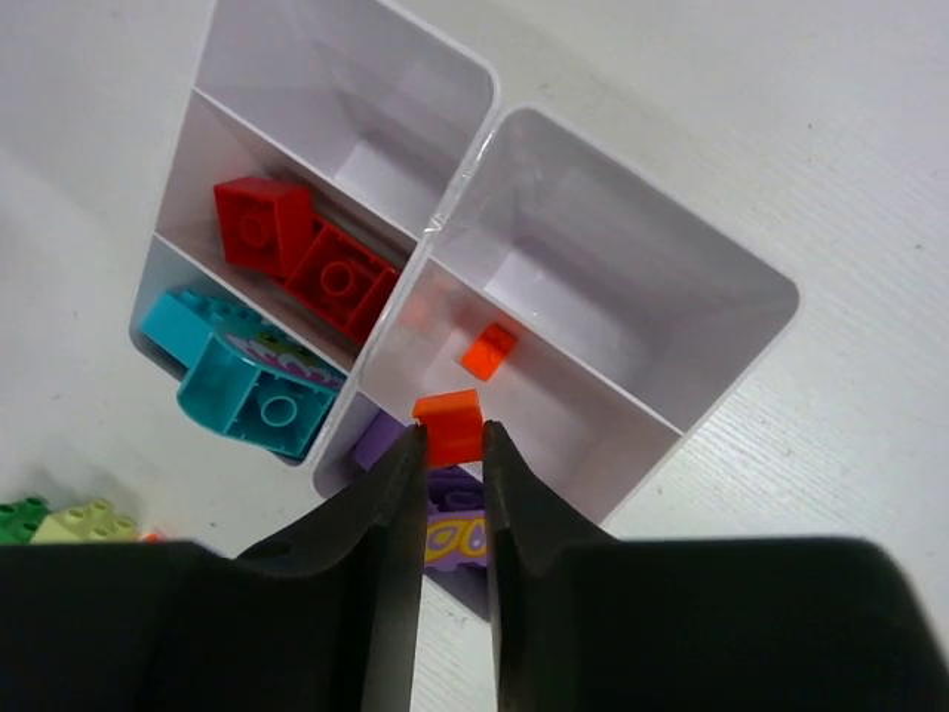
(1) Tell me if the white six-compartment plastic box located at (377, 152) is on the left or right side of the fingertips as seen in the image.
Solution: left
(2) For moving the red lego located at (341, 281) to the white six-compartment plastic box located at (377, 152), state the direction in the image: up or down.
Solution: up
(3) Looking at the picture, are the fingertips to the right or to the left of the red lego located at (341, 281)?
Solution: right
